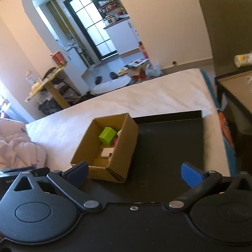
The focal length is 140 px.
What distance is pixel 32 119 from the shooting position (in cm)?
171.6

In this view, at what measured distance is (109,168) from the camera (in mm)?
330

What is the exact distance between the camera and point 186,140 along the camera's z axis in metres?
0.38

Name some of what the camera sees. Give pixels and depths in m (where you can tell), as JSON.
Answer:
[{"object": "box", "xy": [118, 155], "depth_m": 0.367}, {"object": "pink jacket", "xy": [8, 147]}, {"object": "green block", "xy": [107, 135], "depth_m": 0.483}]

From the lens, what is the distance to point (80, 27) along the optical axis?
8.880 ft

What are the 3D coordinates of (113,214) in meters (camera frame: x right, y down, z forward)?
(-0.006, 0.036, 0.051)

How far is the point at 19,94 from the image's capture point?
1514 mm

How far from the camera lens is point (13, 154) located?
0.49 metres

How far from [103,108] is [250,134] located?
648 mm

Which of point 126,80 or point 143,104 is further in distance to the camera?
point 126,80

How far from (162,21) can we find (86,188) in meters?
1.49

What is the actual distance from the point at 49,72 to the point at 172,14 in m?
1.70

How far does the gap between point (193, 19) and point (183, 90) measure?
3.620 ft

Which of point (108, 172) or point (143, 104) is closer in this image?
point (108, 172)

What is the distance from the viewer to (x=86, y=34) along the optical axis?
2.83 metres

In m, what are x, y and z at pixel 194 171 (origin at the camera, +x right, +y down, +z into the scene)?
(0.049, 0.033, 0.093)

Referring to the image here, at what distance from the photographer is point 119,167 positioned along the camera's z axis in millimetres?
360

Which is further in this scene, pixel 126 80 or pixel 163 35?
pixel 126 80
